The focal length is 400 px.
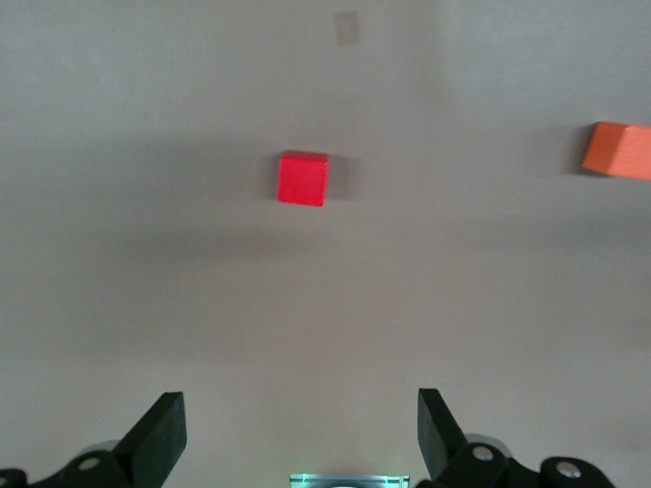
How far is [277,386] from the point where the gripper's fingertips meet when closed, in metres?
0.43

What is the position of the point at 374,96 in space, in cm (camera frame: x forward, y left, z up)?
(41.6, -4.9, 16.1)

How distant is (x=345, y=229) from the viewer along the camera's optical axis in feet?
1.55

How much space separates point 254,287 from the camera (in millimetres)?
505

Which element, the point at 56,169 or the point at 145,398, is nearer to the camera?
the point at 56,169

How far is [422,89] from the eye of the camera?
412 mm

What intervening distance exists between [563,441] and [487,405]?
14.3 cm

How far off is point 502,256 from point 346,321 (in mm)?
213

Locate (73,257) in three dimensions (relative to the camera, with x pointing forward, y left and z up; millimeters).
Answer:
(495, 323, -12)

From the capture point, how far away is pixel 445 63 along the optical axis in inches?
15.83

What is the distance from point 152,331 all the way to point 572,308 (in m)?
0.56

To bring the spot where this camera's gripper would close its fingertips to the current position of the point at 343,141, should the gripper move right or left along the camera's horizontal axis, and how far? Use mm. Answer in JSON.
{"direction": "right", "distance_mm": 26}

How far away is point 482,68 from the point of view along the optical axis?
1.321ft

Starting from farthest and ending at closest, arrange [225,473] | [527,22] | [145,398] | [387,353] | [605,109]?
[225,473]
[145,398]
[387,353]
[605,109]
[527,22]

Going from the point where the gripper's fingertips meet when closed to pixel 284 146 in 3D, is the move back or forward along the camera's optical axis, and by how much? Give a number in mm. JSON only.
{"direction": "forward", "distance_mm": 275}

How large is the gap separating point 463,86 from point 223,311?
392mm

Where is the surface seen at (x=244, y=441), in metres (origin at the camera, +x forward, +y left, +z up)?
(0.607, 0.130, -0.300)

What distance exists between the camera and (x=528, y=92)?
410 mm

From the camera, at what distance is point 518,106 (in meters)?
0.41

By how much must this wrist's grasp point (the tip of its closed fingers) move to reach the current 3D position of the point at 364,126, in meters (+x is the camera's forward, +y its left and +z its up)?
(0.264, -0.049, 0.195)

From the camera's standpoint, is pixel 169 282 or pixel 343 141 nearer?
pixel 343 141

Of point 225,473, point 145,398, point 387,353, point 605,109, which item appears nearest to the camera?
point 605,109

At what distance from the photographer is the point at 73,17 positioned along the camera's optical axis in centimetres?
39.4

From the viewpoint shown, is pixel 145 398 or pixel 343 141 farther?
pixel 145 398

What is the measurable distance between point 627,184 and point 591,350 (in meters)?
0.23

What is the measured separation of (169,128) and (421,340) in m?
0.41

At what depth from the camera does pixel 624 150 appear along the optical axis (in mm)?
385
